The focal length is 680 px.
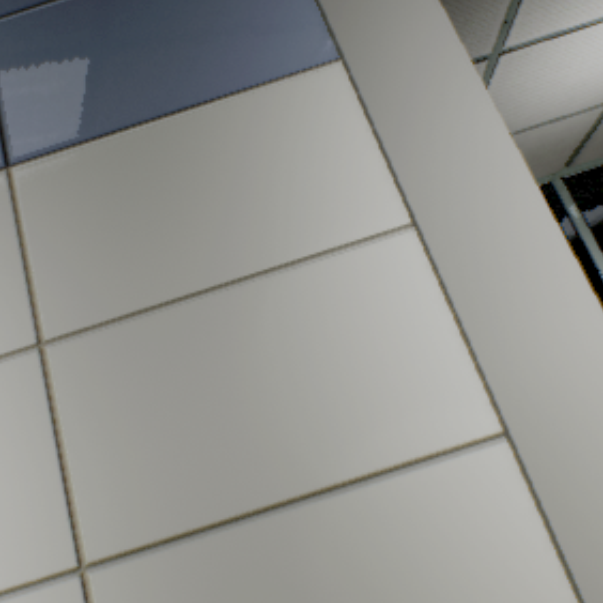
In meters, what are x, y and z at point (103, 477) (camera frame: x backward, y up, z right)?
(-1.51, -0.38, -0.44)

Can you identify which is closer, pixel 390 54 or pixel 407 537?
pixel 407 537

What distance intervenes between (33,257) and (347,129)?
86 centimetres

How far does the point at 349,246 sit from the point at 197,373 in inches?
18.2

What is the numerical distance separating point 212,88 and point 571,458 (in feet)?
3.95

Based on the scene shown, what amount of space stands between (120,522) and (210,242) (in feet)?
2.16

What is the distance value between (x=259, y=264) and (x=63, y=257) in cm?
49

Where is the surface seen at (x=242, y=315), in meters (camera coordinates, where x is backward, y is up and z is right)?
(-1.60, -0.03, -0.15)

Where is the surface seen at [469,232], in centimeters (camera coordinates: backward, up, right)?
(-161, 17, 37)

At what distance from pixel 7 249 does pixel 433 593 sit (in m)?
1.23

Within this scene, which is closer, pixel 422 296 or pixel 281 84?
pixel 422 296

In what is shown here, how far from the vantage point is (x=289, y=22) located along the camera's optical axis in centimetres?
181

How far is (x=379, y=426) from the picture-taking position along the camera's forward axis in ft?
5.00

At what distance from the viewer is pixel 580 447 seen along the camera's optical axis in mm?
1483

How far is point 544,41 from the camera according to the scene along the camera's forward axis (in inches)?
134

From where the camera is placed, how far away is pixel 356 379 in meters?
1.55

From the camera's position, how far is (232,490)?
58.9 inches

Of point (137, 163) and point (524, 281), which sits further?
point (137, 163)

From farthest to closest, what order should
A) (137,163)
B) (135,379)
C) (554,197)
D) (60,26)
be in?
1. (554,197)
2. (60,26)
3. (137,163)
4. (135,379)

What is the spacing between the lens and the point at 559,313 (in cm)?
156

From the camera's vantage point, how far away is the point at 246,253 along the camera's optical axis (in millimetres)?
1637

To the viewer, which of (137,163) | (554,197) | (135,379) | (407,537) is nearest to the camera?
(407,537)

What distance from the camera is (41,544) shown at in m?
1.47
